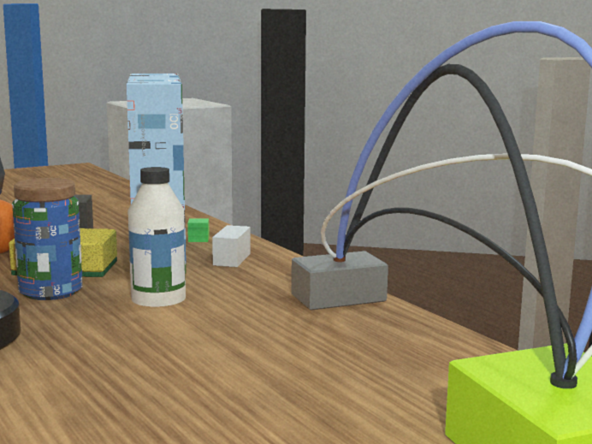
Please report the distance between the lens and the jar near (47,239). Approx. 89.1 centimetres.
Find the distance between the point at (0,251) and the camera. Approx. 107.1 centimetres.
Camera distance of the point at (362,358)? Approx. 76.3 centimetres.
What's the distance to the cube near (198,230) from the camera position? Approx. 114.7 centimetres.
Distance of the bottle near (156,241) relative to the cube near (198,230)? Approx. 26.9 centimetres.
